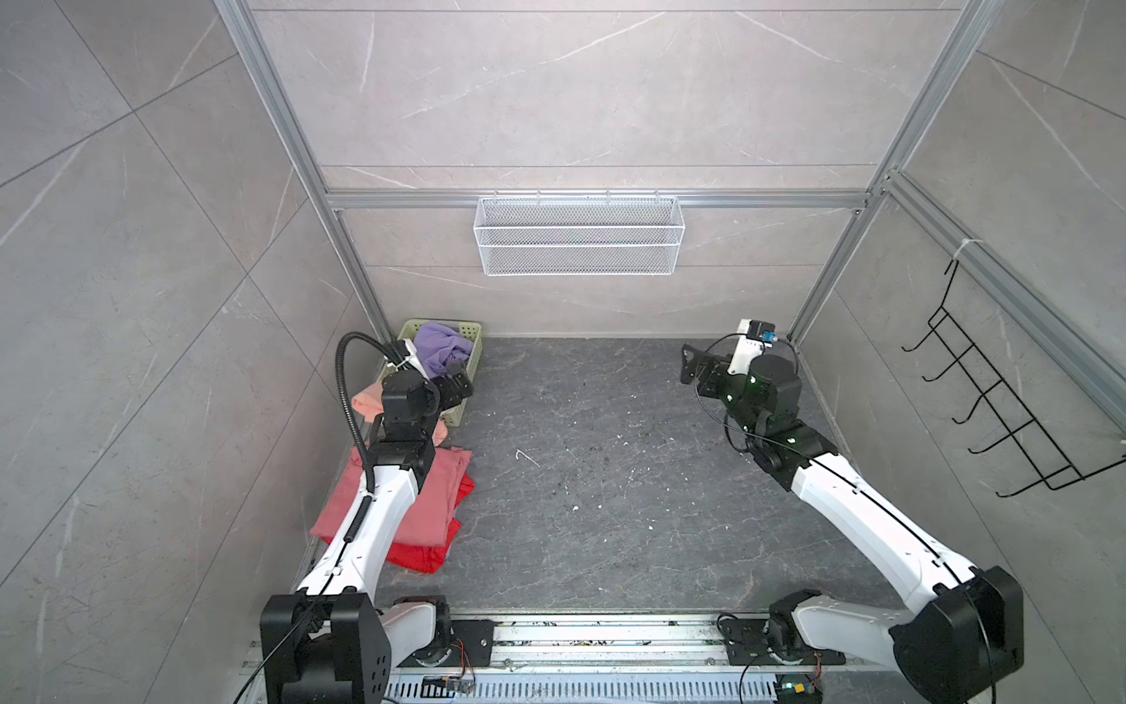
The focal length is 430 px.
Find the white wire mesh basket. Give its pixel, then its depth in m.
(516, 241), 0.953 m
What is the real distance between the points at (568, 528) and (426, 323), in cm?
65.5
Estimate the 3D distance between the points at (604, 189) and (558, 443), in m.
0.578
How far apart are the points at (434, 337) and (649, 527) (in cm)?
70.5
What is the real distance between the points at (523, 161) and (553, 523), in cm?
75.5
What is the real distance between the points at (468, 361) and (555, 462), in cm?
33.4
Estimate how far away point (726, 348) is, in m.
1.206
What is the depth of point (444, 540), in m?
0.823
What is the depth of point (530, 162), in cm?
88.8
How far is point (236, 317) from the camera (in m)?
0.719
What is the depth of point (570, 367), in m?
1.161
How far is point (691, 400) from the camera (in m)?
1.092
